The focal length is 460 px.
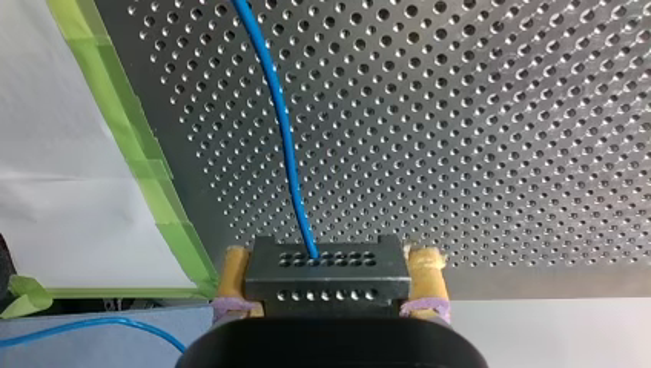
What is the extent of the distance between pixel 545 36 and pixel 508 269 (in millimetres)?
270

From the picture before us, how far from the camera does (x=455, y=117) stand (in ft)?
1.283

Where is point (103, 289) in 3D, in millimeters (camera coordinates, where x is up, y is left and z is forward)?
(-129, 313, 650)

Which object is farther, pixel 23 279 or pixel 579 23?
pixel 23 279

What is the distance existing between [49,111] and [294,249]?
42.3cm

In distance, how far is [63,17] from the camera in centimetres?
36.9

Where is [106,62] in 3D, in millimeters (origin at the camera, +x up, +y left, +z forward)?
(114, 186, 392)

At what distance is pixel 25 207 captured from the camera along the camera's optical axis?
22.35 inches

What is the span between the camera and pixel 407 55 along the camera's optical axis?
0.358 m

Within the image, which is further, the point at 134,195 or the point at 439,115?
the point at 134,195

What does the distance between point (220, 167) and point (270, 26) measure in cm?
15.9

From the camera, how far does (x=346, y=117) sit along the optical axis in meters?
0.404

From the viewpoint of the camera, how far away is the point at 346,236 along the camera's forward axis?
0.510 m

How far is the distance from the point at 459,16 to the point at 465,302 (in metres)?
0.362

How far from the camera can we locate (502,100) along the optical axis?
1.232 feet

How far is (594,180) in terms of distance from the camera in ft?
1.375

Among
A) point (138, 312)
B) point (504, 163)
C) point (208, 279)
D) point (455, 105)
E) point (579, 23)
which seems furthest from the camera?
point (138, 312)

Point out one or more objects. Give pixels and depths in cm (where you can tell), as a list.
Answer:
- black perforated connector (326, 279): 11.0 cm
- blue cable (281, 115)
